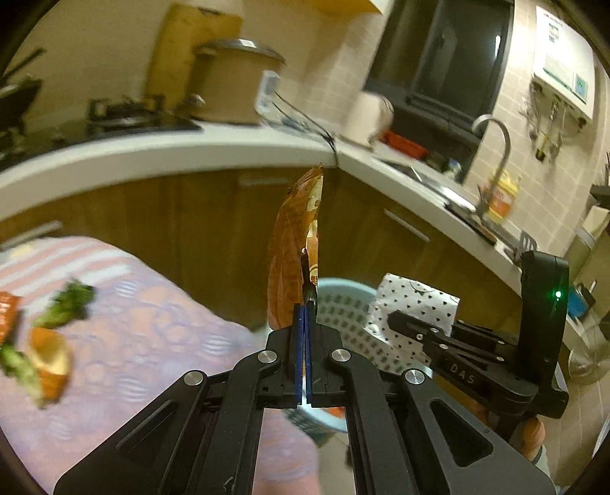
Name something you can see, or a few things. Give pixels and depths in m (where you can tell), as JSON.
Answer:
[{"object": "basket", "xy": [343, 304], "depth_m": 0.434}, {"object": "sink tap", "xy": [507, 144]}, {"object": "orange snack packet", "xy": [292, 251], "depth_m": 0.132}, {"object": "orange peel", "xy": [50, 361]}, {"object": "pink patterned cloth", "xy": [134, 327], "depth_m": 0.176}, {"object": "wrapper", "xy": [416, 304], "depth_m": 0.193}]

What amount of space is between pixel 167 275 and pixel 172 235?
4.11 inches

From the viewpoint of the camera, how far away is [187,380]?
0.205ft

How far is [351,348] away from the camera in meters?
0.47

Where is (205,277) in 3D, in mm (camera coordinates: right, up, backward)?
(-252, -62, -553)

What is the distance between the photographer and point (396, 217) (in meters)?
0.57

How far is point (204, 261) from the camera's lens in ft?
1.71

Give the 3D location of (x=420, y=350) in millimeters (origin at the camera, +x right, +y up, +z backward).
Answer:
(103, -87, -177)

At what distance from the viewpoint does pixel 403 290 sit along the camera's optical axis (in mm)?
203

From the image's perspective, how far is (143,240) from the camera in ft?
1.19

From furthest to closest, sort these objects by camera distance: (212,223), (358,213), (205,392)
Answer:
(358,213)
(212,223)
(205,392)

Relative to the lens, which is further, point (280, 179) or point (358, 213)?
point (358, 213)

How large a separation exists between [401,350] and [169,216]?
423mm

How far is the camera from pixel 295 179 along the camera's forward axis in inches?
22.64

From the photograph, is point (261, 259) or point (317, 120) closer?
point (261, 259)

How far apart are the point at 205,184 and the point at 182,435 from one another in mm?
430

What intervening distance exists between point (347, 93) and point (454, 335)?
1212 millimetres

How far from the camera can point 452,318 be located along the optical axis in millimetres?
170
